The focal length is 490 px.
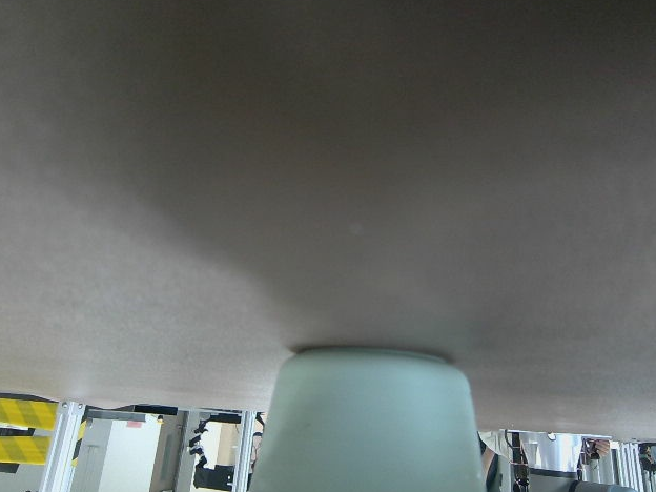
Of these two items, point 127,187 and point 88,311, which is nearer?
point 127,187

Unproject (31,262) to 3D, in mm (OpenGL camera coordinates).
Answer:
(-48, -3, -79)

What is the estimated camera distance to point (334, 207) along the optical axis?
52mm

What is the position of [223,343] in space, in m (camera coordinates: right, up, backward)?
(-0.030, -0.028, -0.139)

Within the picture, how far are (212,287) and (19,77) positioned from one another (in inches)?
1.95

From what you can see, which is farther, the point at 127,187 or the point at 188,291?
the point at 188,291

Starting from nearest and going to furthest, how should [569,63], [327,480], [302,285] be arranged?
[569,63] < [302,285] < [327,480]

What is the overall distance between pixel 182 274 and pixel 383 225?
0.128 ft

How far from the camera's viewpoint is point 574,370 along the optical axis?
0.130 metres

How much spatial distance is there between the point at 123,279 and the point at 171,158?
4.4cm

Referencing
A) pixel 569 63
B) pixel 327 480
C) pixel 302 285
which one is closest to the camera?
pixel 569 63

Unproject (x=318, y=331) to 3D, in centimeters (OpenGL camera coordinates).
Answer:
(-0.2, -2.0, -11.4)

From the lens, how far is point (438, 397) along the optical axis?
0.398 ft

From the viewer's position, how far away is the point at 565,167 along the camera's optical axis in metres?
0.042

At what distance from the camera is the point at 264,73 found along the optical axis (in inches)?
1.41

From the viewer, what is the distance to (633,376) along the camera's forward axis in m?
0.132

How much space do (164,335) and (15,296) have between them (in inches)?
1.65

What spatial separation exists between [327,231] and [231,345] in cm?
9.2

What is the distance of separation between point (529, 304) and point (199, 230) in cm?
5.2

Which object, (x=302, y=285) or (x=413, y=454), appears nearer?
(x=302, y=285)

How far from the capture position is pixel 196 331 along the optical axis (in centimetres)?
12.3

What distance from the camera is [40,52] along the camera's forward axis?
3.5 cm

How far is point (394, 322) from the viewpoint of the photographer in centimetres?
9.7
